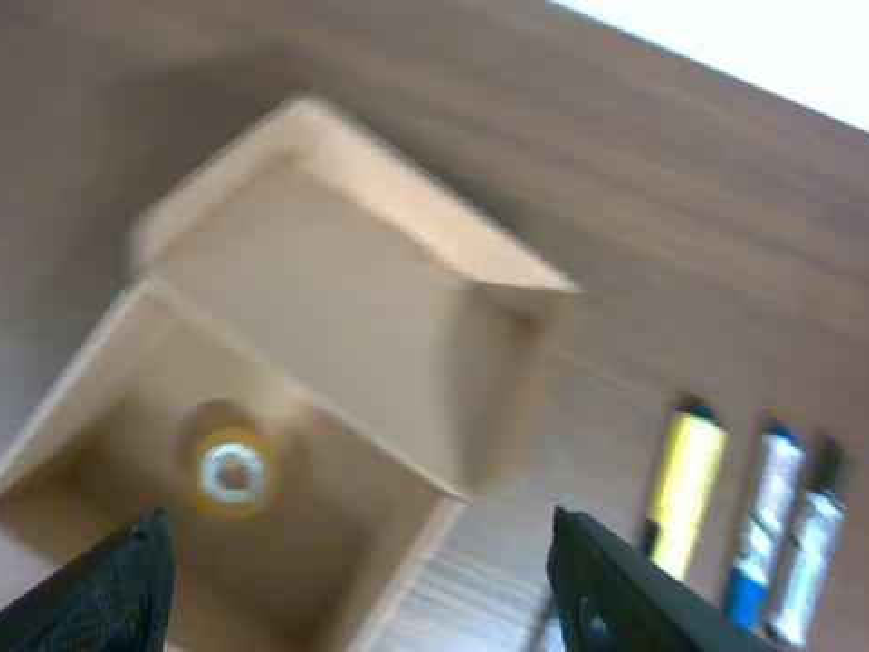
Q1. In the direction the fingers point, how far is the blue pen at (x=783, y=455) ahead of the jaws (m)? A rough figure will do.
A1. 0.25 metres

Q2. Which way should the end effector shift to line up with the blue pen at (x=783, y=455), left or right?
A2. right

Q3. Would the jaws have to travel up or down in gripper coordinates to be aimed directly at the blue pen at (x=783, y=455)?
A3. down

